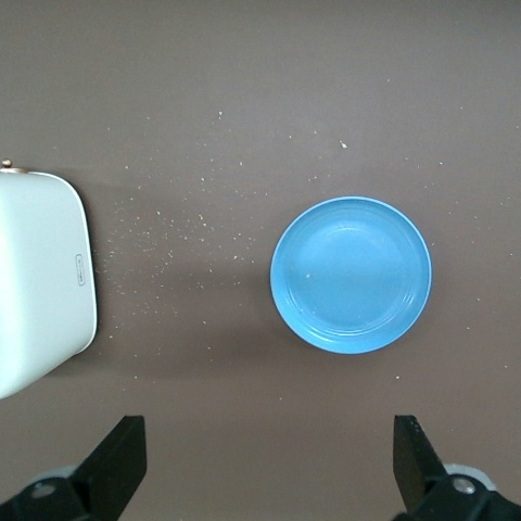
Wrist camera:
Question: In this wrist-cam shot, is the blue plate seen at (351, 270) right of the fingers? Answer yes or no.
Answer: yes

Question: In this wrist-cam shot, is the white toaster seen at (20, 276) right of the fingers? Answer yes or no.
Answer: no

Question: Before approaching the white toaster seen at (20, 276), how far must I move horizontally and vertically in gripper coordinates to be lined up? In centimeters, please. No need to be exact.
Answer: Move 25 centimeters to the left and 3 centimeters up.

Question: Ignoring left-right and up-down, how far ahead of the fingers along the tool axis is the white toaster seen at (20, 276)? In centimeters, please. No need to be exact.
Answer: 23 centimeters more.

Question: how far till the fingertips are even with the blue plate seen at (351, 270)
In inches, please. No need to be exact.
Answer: Still 15 inches.

